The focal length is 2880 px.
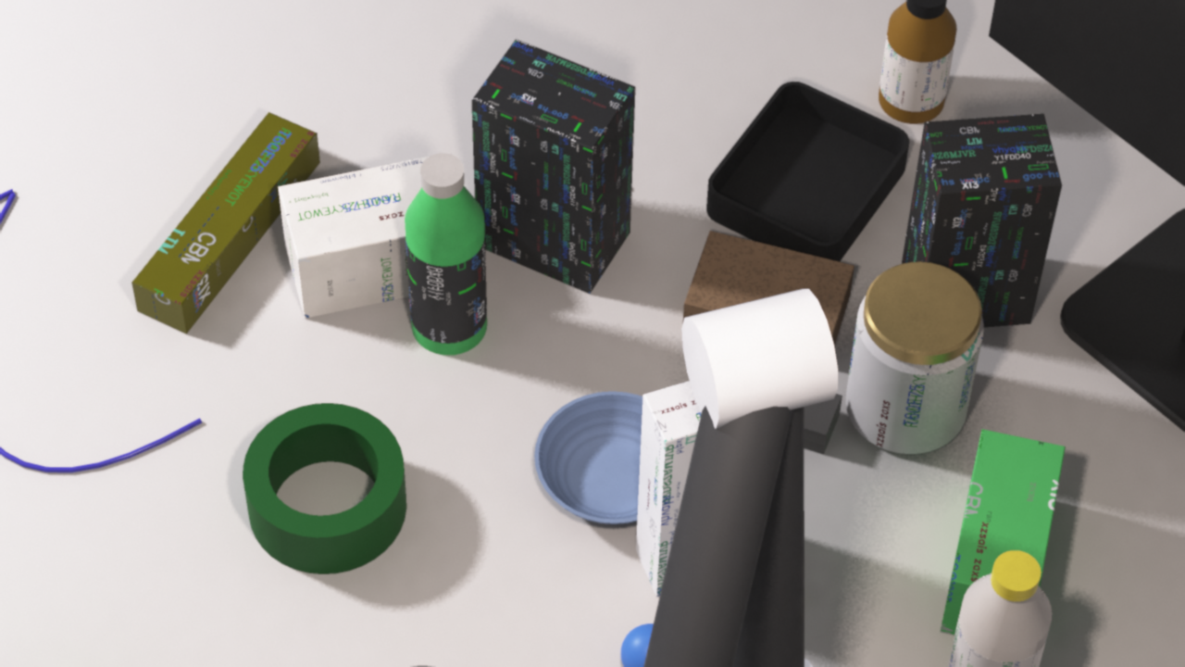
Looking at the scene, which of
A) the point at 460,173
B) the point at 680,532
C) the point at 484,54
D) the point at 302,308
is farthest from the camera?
the point at 484,54

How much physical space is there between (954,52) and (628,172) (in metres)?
0.335

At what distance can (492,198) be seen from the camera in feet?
6.923

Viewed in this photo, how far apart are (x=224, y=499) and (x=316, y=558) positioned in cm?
9.5

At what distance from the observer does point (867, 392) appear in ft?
6.629

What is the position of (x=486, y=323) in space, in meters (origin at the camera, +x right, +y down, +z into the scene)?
(-0.078, -0.007, 2.115)

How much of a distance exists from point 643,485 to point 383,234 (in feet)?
0.971

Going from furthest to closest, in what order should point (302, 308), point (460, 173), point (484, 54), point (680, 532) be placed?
1. point (484, 54)
2. point (302, 308)
3. point (460, 173)
4. point (680, 532)

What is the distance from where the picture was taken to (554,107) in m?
2.027

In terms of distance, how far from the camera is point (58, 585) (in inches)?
78.28

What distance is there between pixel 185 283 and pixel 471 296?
214mm

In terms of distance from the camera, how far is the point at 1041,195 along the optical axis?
2.006 metres

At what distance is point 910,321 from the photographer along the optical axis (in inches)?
77.85

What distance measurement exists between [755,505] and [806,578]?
420 mm

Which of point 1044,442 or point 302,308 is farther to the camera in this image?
point 302,308

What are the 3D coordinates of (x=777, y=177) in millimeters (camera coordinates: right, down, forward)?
(142, -120, 2207)

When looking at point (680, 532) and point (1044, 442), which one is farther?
point (1044, 442)

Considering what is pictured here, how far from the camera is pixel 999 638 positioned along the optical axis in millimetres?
1835

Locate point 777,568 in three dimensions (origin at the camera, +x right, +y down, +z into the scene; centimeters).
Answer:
(10.7, 13.6, 167.2)

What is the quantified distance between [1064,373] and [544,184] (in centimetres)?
40.5

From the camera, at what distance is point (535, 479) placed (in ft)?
6.708

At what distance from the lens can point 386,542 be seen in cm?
200.1
